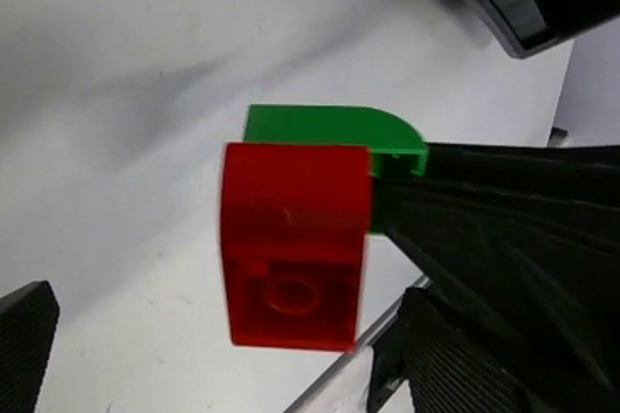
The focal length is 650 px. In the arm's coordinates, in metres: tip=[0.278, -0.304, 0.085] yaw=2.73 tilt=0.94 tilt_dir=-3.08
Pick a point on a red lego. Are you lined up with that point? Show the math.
Red lego: at (296, 202)
Going straight down, the gripper lands at: (223, 295)
Error right in the image ≈ 0.010 m
Error up in the image ≈ 0.025 m
Image right, in the arm's axes = (cos(yaw), sin(yaw)) = (cos(2.73), sin(2.73)) = (-0.916, 0.400)
Image up, in the arm's axes = (-sin(yaw), cos(yaw)) = (-0.400, -0.916)
Move = error right · image right + error up · image up = 0.010 · (-0.916, 0.400) + 0.025 · (-0.400, -0.916) = (-0.019, -0.019) m
New position = tip + move = (0.278, -0.304) + (-0.019, -0.019) = (0.259, -0.323) m
Length of the move = √((-0.019)² + (-0.019)²) = 0.027 m
Lined up (within 0.02 m)? 0.027 ≥ 0.02, so no
